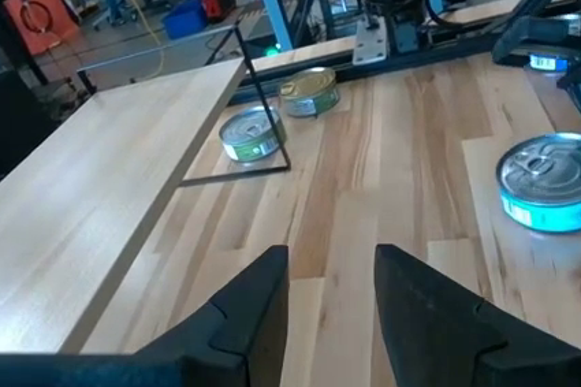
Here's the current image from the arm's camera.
How far and in which direction is the silver lid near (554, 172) from the gripper's fingertips? Give it as x, y, z in centimetres using camera axes x right, y down, z forward.
=> (19.5, -3.3, 24.2)
